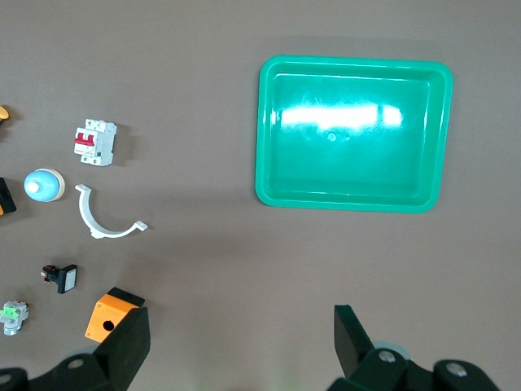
Operator: how wide would u say the green tray at [352, 132] is
Report lengths in centimeters. Just the number.
Robot: 33.0
Operator: Camera distance of the green tray at [352, 132]? Report lengths in centimeters. Just the number.
Robot: 58.0
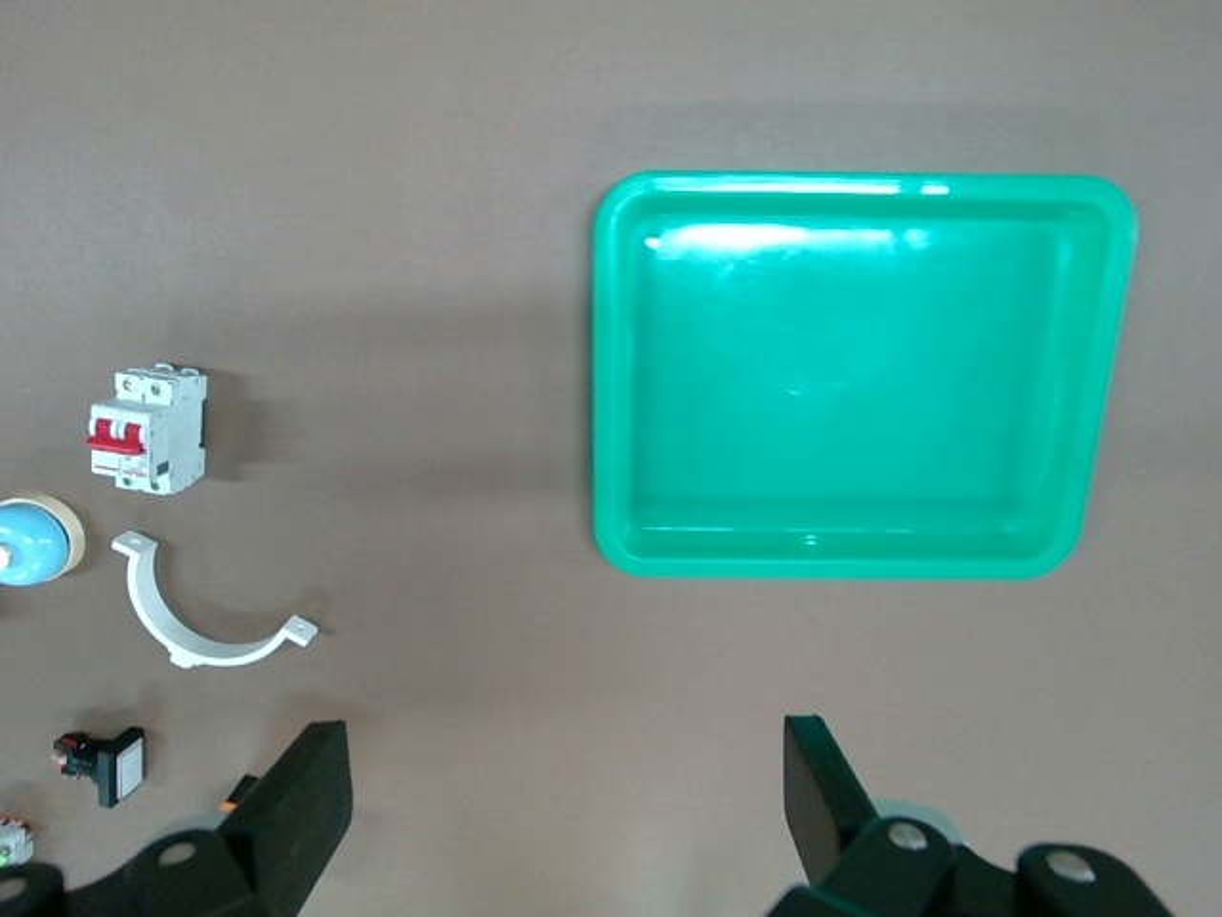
Operator: Camera distance of the breaker at [146, 434]? Report lengths in centimeters. Just the number.
Robot: 44.8
